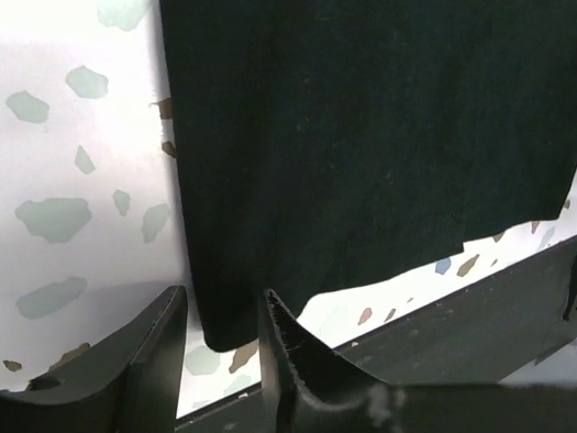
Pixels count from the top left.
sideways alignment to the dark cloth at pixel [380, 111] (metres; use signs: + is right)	0.062
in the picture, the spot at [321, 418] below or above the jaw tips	below
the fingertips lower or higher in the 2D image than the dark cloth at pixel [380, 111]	lower
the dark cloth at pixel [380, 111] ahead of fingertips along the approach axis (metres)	0.064
